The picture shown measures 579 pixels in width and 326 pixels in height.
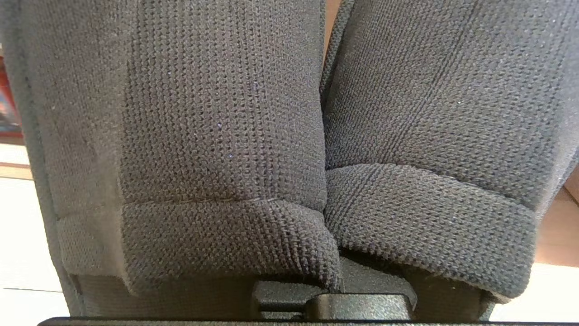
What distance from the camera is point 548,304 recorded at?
766 millimetres

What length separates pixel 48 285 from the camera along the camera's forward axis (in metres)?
0.680

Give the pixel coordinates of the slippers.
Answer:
(217, 136)

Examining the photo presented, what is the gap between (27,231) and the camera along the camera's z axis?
77.0cm

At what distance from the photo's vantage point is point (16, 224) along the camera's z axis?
30.72 inches

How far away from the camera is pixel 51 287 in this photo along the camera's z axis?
2.225 ft

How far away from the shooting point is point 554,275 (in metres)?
0.828
